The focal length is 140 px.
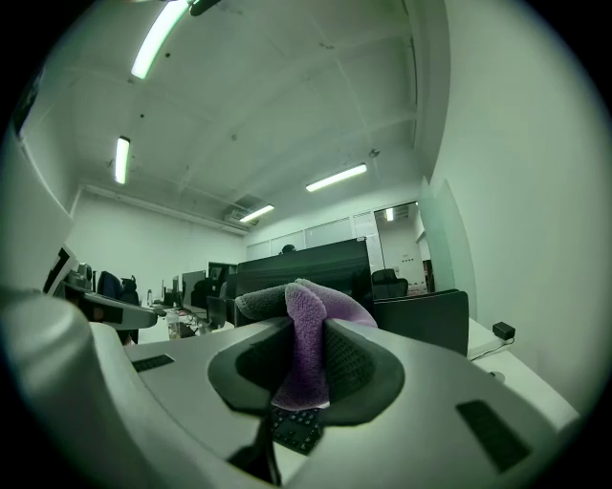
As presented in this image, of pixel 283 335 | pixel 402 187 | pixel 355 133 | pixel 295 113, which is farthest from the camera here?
pixel 402 187

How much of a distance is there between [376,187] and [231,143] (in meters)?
3.228

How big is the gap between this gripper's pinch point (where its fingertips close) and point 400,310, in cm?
44.0

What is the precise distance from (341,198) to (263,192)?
2344mm

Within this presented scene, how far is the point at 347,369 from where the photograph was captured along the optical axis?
0.214 feet

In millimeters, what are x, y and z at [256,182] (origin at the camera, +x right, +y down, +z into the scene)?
(-1374, -1641, 3434)

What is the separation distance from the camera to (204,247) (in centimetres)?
401.7

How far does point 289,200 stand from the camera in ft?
14.140

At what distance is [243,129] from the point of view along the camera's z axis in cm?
210.3

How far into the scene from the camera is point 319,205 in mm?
3757

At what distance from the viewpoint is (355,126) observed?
229.7 cm

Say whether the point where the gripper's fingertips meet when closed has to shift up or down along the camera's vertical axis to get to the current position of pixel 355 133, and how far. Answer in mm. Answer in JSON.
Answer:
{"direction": "up", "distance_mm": 2221}

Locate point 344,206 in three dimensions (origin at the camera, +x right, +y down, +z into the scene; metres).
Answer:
(0.832, -0.966, 3.396)

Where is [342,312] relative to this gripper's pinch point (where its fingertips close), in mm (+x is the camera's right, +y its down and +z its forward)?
(33, 0, 2)

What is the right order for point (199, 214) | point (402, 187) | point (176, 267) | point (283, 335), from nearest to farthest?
1. point (283, 335)
2. point (402, 187)
3. point (176, 267)
4. point (199, 214)

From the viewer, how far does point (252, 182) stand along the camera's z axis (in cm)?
349.8

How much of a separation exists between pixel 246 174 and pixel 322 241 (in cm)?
257.9

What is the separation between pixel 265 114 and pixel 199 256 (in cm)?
415.9

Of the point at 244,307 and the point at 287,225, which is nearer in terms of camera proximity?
the point at 244,307

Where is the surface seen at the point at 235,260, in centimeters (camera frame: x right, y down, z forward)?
(-272.3, 49.8, 495.7)

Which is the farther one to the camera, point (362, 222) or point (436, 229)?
point (362, 222)

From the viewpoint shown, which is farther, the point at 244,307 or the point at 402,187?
the point at 402,187

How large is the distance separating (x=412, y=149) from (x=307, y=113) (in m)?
2.522

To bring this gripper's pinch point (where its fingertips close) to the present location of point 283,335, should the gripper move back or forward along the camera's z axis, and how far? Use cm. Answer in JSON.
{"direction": "back", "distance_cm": 2.4}

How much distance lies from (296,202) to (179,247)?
368.5cm

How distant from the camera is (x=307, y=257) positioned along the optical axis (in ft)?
1.735

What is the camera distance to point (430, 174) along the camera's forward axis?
7.263ft
